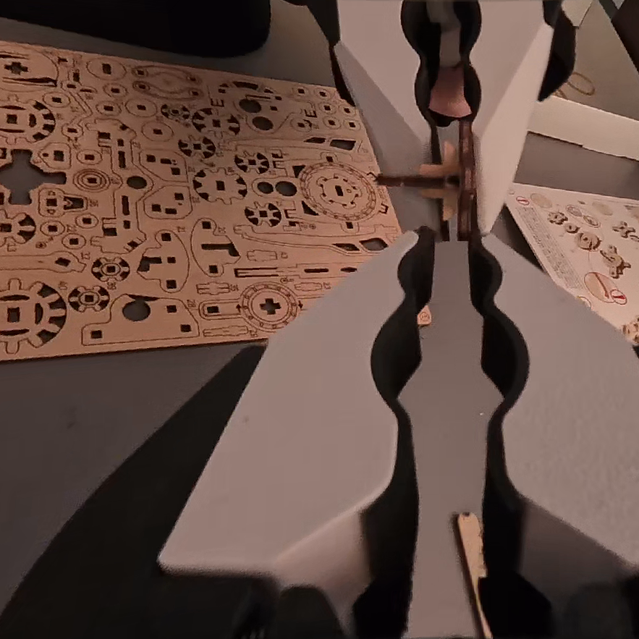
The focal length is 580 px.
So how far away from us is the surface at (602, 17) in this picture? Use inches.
18.0 inches
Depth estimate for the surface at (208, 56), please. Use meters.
0.339 meters
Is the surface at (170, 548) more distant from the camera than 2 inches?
Yes
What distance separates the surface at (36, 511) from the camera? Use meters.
0.206 meters
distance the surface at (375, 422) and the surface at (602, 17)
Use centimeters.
53.1 centimeters
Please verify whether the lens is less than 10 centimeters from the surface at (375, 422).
Yes
